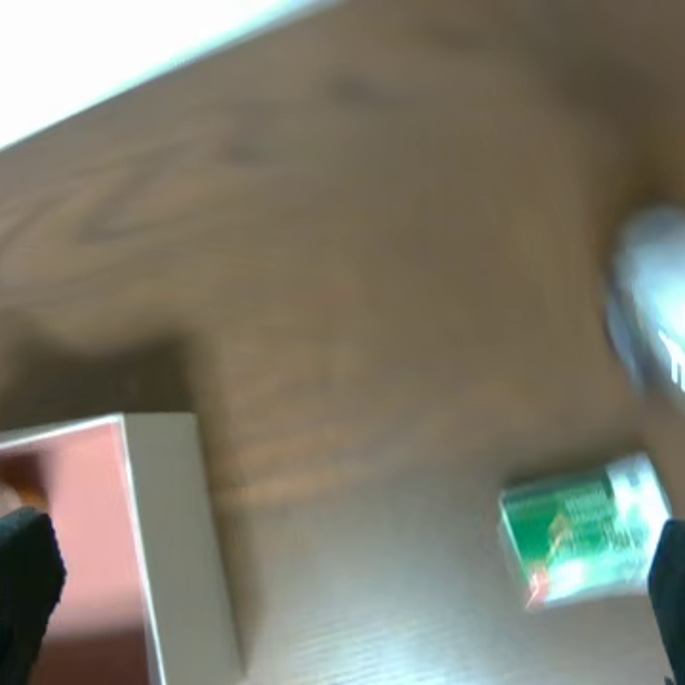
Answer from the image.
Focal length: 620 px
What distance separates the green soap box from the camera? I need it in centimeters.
~35.0cm

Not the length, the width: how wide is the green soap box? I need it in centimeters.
~8.9cm

